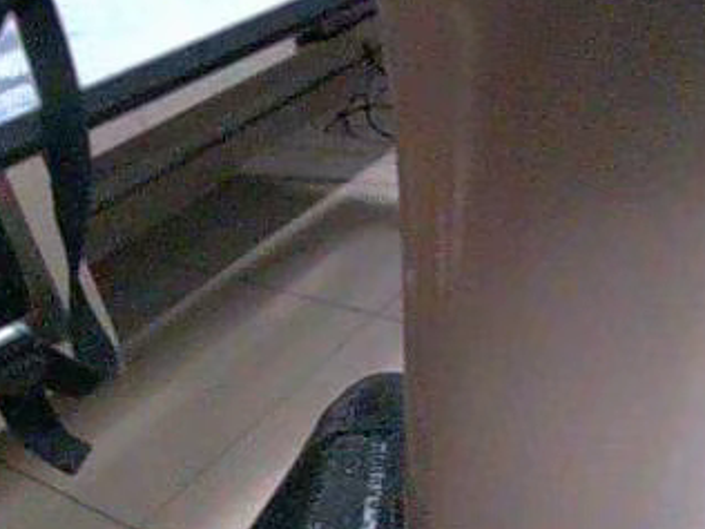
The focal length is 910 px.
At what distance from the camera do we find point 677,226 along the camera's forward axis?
5.3cm

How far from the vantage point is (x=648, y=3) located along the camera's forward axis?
4.9 cm

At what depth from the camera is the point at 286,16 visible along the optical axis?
0.625 m

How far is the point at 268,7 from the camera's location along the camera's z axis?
61.5cm

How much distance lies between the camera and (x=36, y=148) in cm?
52.3
